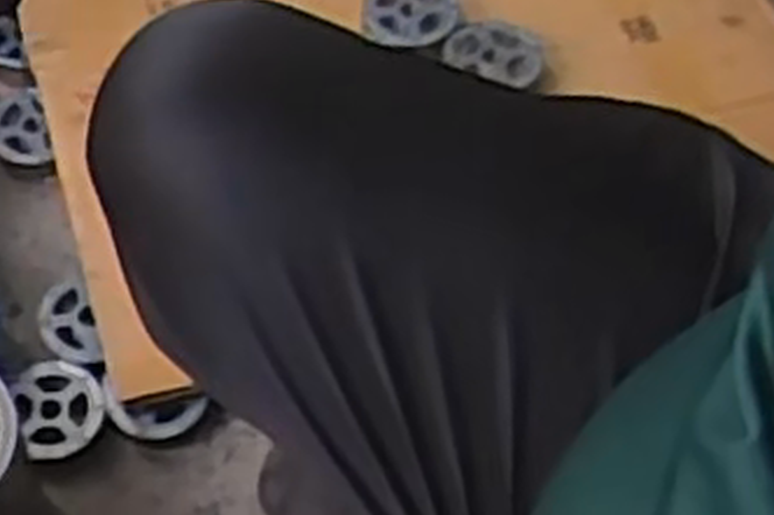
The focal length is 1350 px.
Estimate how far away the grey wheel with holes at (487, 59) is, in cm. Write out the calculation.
Edge pixels: (448, 36), (545, 72)
Physical size ≈ 8.2 cm
Apparent size = √((545 − 448)² + (72 − 36)²) = 103 px
Distance = focal length × physical size ÷ apparent size = 1350 × 8.2 ÷ 103 = 107.5 cm
